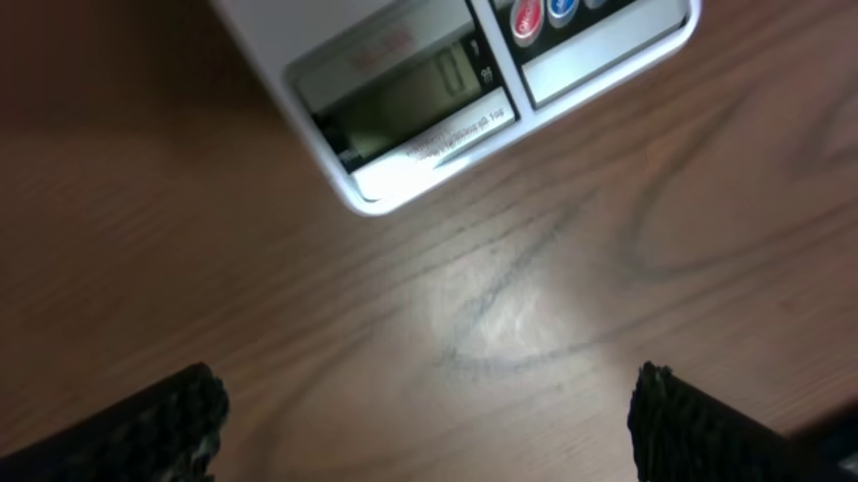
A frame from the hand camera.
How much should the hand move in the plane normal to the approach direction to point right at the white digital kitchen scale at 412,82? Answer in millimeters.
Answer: To line the gripper up with the white digital kitchen scale at 412,82 in its own frame, it should move 6 millimeters left and 55 millimeters up.
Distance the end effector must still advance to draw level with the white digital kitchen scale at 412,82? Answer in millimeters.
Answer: The approach depth from the fingertips to the white digital kitchen scale at 412,82 is about 93 millimeters.
